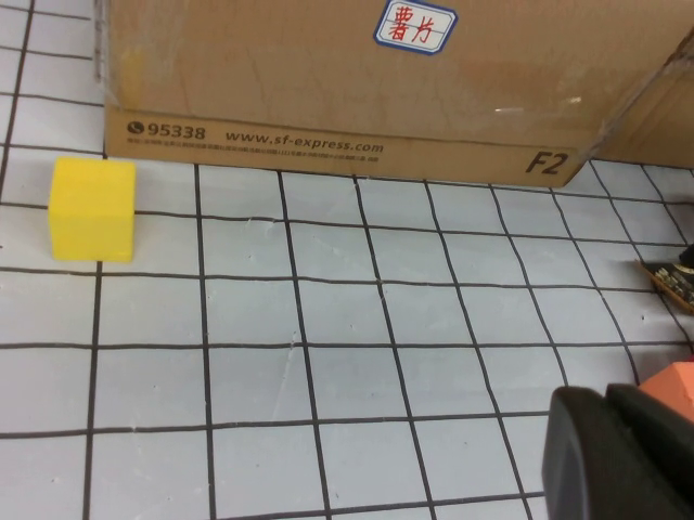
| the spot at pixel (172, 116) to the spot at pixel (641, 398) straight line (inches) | 12 |
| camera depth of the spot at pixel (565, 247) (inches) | 17 |
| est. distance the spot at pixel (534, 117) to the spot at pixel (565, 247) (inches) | 4 |
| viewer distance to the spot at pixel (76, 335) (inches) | 12 |
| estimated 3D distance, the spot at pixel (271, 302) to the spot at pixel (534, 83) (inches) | 8 |
